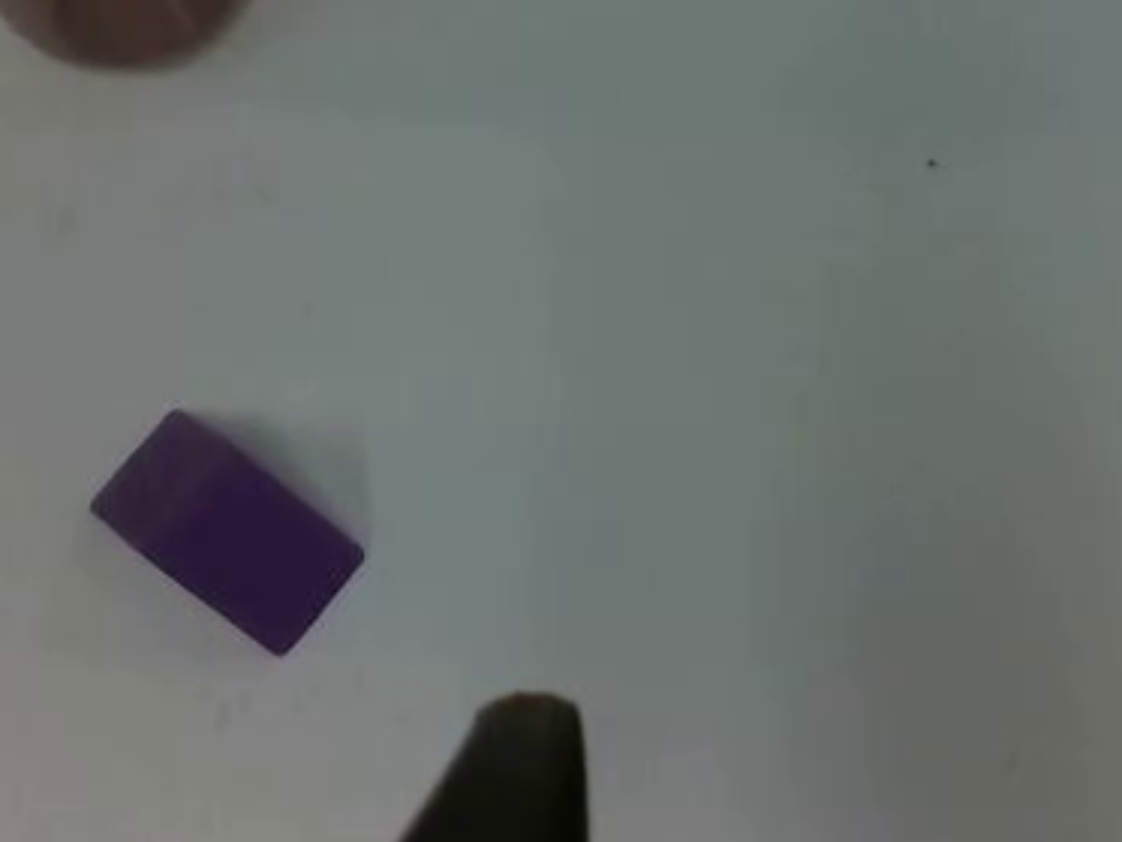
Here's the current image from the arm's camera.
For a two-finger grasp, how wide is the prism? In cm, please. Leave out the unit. 2.9
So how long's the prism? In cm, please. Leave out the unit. 5.6
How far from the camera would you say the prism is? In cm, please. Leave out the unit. 38.1
